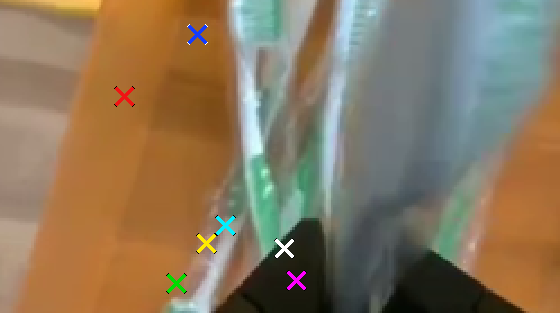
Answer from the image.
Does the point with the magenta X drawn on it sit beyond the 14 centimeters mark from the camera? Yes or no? no
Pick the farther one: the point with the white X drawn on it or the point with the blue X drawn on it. the point with the blue X drawn on it
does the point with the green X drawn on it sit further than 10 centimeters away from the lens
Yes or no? yes
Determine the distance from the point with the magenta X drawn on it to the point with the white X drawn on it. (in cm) 1.2 centimeters
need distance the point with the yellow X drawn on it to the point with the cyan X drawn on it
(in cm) 1.1 centimeters
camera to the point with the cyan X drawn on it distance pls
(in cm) 21.2 centimeters
